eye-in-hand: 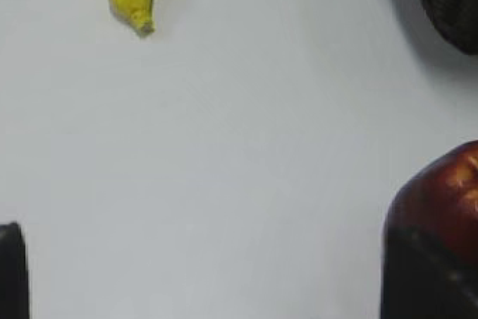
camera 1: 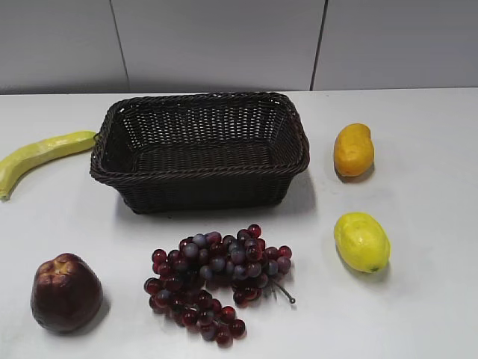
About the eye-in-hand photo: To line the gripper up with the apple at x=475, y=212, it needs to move 11.9 cm to the right.
